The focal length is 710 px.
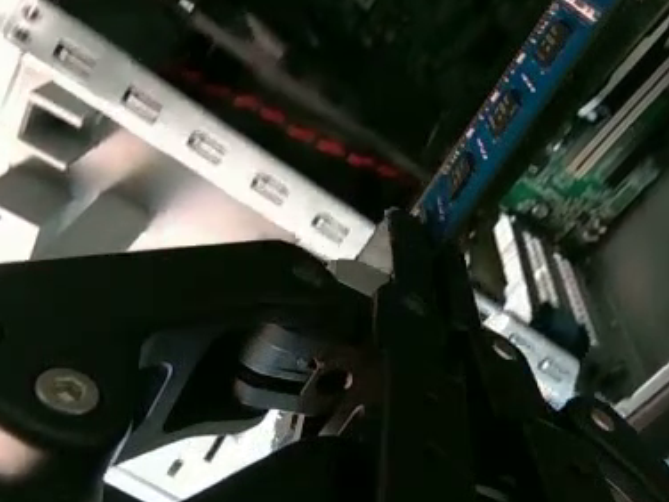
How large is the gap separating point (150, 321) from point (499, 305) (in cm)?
15.9

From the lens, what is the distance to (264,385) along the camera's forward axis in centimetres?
11.3

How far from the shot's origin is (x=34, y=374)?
0.250 ft

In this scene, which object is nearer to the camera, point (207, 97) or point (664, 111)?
point (207, 97)

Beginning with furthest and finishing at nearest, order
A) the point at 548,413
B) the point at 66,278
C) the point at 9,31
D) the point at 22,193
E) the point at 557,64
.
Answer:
the point at 22,193 → the point at 9,31 → the point at 557,64 → the point at 548,413 → the point at 66,278

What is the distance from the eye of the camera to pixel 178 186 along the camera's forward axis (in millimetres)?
404

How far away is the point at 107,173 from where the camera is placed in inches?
15.98

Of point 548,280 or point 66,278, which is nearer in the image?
point 66,278

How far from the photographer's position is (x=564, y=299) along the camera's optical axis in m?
0.322

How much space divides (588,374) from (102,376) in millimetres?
218

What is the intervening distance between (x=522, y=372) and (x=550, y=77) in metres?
0.061

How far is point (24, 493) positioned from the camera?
73 mm

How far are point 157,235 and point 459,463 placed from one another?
35.8 cm

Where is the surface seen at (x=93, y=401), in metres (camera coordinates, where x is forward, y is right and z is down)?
(0.077, -0.026, 0.016)

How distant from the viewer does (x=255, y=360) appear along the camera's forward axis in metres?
0.112

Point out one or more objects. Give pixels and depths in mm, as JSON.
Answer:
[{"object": "ram", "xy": [518, 95], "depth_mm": 149}]

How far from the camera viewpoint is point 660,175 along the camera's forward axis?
0.362 metres

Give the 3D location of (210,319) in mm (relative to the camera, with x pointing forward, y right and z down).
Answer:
(99, -17, 10)
